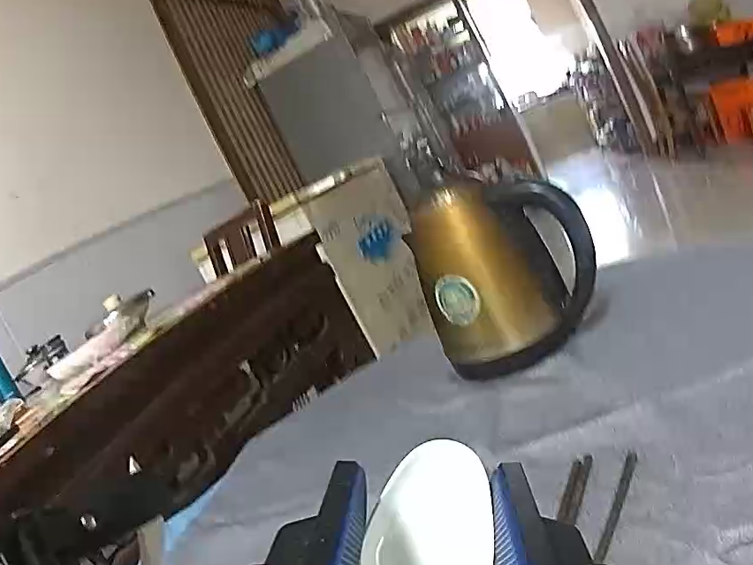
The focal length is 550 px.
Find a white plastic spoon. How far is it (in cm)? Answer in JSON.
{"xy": [429, 546], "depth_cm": 10.8}
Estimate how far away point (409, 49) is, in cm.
420.9
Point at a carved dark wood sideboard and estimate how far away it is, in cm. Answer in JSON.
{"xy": [277, 331], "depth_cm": 91.0}
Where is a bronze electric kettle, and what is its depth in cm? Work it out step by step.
Location: (502, 307)
Opposite edges: (481, 182), (538, 359)
Size in pixels = √((538 − 481)² + (359 − 182)²) = 186 px
True size ≈ 19.7 cm
Distance from the camera = focal length × true size / size in pixels = 550 × 19.7 / 186 = 58.3 cm
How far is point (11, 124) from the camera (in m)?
1.395
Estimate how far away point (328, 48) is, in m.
2.697
